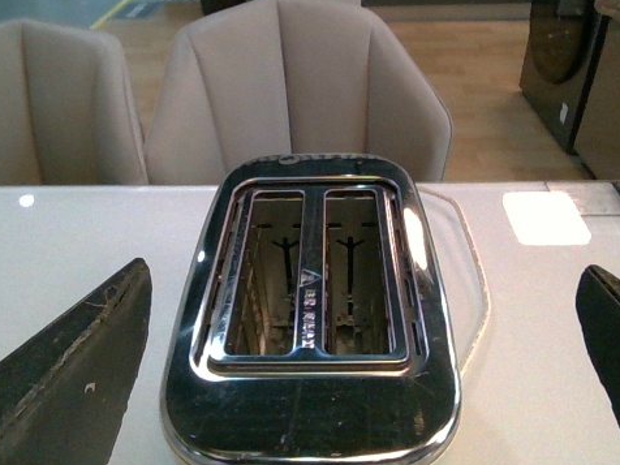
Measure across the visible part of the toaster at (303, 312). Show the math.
Real size ~ 15.1 cm
Edge pixels: (177, 312), (448, 312)
Size in the image = 448 - 177 = 271 px
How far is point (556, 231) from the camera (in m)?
0.63
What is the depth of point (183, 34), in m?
0.83
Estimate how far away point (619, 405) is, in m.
0.09
